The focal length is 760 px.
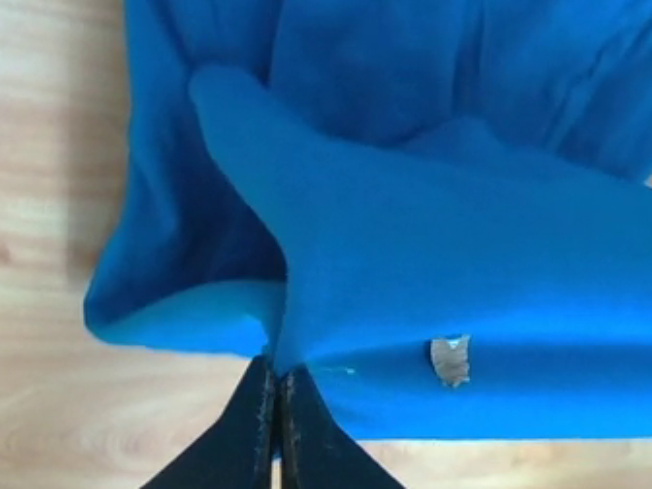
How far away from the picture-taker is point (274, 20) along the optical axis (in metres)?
0.254

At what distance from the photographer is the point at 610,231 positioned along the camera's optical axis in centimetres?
19.7

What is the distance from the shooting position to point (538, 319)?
0.560 feet

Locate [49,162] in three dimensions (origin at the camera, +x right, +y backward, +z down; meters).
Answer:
(-0.096, -0.259, -0.029)

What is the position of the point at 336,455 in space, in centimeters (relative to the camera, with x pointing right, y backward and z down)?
(0.1, -9.4, 2.6)

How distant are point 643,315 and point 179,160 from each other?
15.2 centimetres

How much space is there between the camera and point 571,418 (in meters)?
0.190

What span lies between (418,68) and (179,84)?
0.085 metres

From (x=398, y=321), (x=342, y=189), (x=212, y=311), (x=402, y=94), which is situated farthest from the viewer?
(x=402, y=94)

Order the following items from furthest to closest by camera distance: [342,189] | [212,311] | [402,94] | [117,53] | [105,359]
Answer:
1. [105,359]
2. [402,94]
3. [117,53]
4. [212,311]
5. [342,189]

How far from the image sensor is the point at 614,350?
18.9 centimetres

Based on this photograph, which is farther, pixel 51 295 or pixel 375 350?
pixel 51 295

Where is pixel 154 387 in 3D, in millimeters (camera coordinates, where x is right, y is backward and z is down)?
(-75, -324, 62)

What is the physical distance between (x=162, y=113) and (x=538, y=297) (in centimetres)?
14.0

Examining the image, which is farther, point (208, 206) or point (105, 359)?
point (105, 359)

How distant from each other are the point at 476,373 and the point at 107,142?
15.8 cm

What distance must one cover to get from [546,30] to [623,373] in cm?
15.2

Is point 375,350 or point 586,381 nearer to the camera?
point 375,350

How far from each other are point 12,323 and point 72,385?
0.133 ft

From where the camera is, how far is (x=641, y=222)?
0.204 m

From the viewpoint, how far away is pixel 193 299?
22.7 centimetres

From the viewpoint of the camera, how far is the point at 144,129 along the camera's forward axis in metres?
0.249

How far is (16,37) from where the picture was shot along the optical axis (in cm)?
23.5
